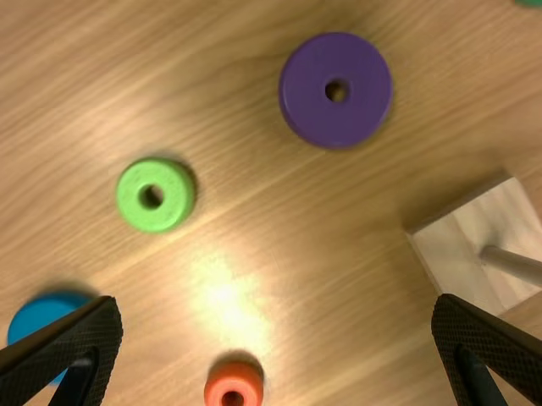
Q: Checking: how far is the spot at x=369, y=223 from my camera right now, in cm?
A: The camera is 24.8cm from the spot at x=369, y=223.
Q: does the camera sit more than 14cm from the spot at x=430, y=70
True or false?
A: True
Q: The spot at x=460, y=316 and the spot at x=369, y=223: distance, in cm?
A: Around 17.9cm.
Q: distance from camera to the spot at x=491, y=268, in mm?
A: About 230mm.
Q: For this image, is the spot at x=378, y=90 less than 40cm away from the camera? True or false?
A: True
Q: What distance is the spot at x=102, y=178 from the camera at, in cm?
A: Around 23.9cm.
